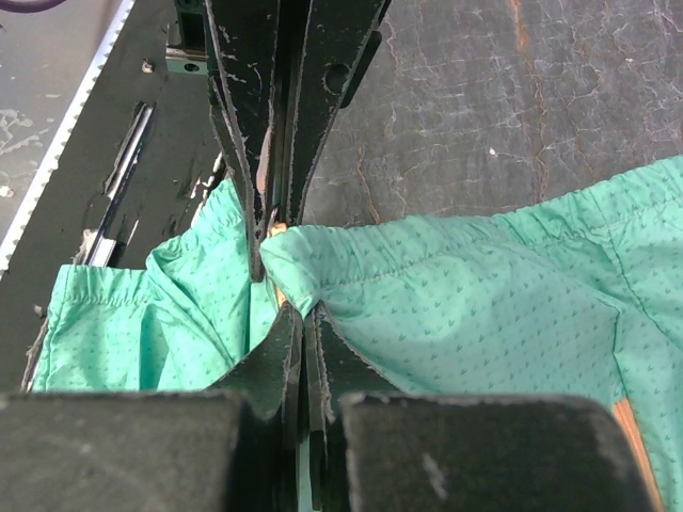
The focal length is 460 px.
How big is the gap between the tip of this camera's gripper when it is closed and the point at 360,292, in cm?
2.3

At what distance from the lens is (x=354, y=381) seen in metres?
0.083

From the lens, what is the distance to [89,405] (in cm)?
3.2

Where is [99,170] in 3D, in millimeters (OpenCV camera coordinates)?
(-163, -58, 300)

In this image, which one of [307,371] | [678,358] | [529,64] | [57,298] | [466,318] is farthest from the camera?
[529,64]

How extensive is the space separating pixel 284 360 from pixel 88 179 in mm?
269

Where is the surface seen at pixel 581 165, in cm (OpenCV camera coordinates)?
(14.0, -5.3, 28.0)

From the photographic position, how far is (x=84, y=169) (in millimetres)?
301

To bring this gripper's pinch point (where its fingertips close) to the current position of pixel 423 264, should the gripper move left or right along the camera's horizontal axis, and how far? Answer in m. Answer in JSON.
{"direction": "right", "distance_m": 0.042}

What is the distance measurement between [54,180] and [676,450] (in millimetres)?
378

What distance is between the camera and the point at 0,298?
277 millimetres

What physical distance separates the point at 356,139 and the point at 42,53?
0.256m

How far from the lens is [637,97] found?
0.291 meters

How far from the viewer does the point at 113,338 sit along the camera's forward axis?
253 millimetres

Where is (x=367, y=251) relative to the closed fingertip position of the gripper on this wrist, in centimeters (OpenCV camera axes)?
(2.1, -1.9, 2.1)

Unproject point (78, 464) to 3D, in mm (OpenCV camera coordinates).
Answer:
(-18, 14, 30)

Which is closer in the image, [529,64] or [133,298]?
[133,298]

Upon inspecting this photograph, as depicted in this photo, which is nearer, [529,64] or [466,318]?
[466,318]

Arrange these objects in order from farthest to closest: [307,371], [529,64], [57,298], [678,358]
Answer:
[529,64] → [57,298] → [678,358] → [307,371]

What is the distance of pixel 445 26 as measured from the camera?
0.318 meters

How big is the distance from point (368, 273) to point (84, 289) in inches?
6.95

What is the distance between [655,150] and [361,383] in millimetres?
280

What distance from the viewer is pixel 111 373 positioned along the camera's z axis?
25.0 centimetres

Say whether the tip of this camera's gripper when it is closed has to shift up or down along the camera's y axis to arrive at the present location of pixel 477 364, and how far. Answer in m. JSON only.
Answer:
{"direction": "down", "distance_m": 0.021}

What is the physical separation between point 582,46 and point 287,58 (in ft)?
0.820

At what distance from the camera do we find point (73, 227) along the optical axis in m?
0.288
